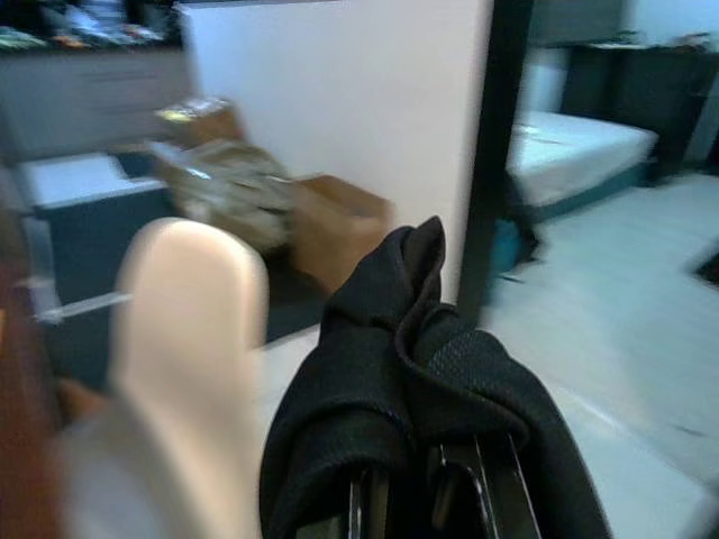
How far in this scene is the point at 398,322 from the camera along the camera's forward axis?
8.8 cm

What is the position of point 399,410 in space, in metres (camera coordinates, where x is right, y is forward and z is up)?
(0.005, 0.067, -0.021)

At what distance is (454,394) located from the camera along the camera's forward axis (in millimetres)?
67

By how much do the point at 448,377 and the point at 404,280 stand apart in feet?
0.11

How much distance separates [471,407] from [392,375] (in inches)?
0.53

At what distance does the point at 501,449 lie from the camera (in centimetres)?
6.4

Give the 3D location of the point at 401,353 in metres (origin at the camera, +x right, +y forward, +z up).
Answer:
(0.007, 0.077, -0.014)

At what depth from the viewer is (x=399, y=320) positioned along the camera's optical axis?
0.09 meters

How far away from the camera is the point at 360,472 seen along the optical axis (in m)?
0.06

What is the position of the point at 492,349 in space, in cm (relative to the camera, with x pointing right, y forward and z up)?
(2.2, 7.8, -1.4)

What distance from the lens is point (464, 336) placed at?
82mm

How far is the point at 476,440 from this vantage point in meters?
0.07

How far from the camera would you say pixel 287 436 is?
0.229 feet

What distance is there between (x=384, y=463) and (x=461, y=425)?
0.50 inches

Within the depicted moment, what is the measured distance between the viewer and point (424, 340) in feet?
0.27
